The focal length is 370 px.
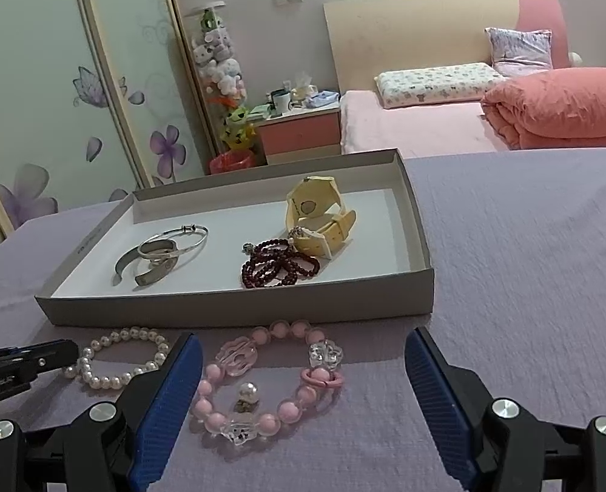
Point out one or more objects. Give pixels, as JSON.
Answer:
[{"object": "pink bracelet", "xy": [269, 384]}]

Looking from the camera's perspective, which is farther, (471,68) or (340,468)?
(471,68)

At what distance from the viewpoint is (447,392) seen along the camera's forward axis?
8.2 centimetres

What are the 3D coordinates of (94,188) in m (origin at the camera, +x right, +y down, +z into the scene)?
(-0.820, -0.224, 1.302)

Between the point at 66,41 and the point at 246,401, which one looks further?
the point at 66,41

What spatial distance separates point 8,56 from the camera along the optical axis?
82.5cm

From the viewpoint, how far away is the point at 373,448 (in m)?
0.158

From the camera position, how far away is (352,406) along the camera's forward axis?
181mm

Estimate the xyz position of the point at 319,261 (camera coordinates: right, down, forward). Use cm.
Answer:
(1.3, 1.2, 29.1)

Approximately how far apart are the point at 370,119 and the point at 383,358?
5.092 feet

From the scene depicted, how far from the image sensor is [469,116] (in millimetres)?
1405

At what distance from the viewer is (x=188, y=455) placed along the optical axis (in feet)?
0.562

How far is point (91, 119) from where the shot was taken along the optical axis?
128.7 cm

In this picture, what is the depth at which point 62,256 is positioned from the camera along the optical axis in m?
0.414

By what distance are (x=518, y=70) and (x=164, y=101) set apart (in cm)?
192.3

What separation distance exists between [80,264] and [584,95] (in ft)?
4.295

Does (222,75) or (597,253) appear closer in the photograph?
(597,253)

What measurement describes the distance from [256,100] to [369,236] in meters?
2.131
